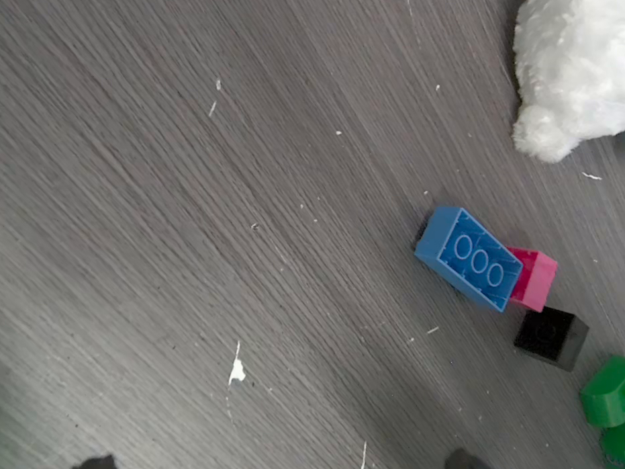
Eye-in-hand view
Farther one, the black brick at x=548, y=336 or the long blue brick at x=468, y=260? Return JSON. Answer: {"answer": "black brick"}
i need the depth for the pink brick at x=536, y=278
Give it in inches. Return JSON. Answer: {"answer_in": 10.6}
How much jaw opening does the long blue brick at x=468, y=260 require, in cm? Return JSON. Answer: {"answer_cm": 3.8}
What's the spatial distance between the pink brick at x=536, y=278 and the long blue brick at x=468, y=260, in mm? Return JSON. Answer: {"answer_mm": 48}
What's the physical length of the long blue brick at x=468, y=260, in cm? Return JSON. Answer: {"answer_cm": 6.9}
